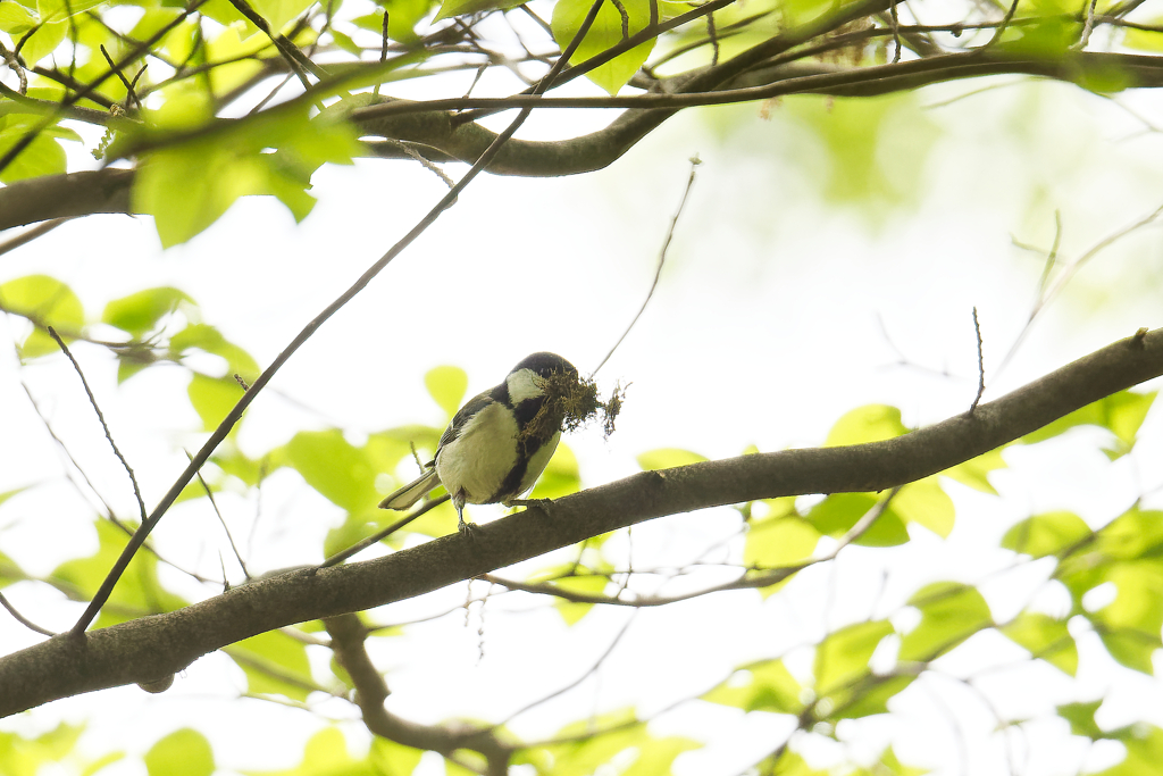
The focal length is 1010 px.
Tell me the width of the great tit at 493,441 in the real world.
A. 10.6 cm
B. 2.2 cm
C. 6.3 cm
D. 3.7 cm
C. 6.3 cm

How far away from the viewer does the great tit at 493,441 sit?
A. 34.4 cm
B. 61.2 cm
B. 61.2 cm

